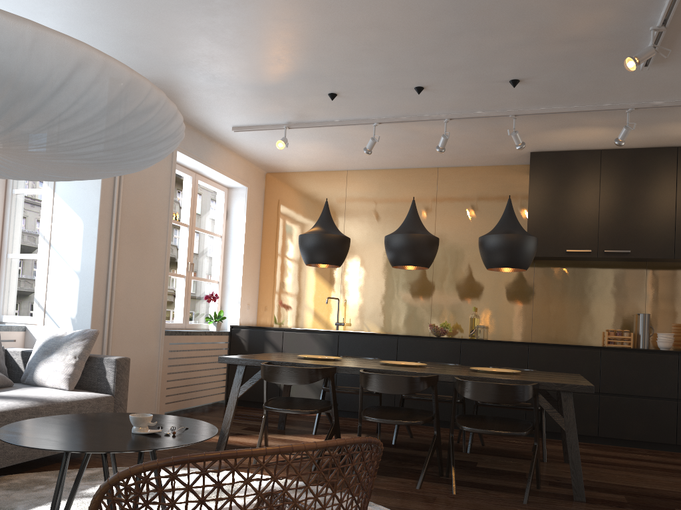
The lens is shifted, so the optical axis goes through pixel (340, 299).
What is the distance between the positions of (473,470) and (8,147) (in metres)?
3.40

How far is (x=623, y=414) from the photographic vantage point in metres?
5.26

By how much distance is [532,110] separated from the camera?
478cm

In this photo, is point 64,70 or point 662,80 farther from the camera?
point 662,80

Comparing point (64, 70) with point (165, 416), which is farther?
point (165, 416)

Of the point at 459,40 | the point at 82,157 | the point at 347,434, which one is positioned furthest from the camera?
the point at 347,434

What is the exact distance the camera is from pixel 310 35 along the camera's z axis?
3.76 metres

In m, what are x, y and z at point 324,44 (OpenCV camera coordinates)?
(-0.11, -1.68, 3.87)

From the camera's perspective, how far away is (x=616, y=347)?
209 inches

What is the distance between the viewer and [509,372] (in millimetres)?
4089

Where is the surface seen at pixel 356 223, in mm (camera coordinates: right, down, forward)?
(191, -887, 6881)

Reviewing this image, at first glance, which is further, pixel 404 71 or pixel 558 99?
pixel 558 99

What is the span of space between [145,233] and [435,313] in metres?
3.18

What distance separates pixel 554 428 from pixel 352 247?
2.96 m

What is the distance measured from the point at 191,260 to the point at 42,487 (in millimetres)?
3409

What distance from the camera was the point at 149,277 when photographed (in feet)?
17.0

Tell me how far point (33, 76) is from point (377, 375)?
254 centimetres

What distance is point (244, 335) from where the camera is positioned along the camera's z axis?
6468mm

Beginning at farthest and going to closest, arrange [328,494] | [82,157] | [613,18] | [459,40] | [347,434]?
[347,434]
[459,40]
[613,18]
[82,157]
[328,494]

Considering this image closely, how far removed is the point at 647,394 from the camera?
5.21 metres

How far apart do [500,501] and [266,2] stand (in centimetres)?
316

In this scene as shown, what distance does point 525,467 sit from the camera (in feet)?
13.9

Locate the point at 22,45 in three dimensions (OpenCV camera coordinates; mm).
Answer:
(-766, -611, 1415)
